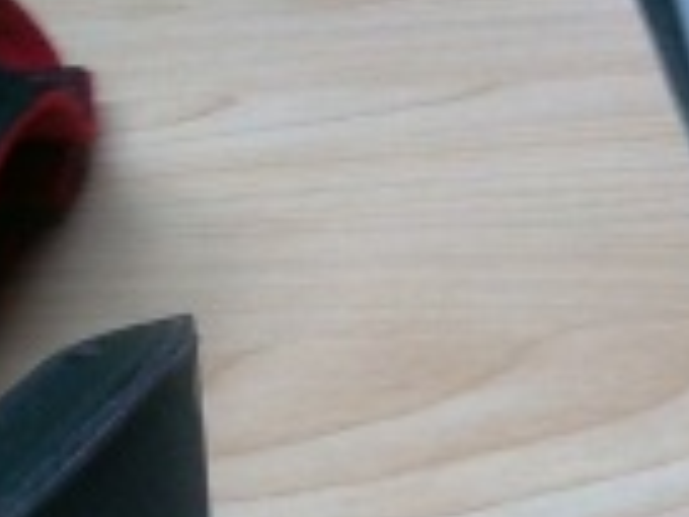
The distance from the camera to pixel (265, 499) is 173 mm.
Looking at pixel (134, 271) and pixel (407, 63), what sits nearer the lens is pixel (134, 271).
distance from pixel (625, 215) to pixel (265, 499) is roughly 100 mm
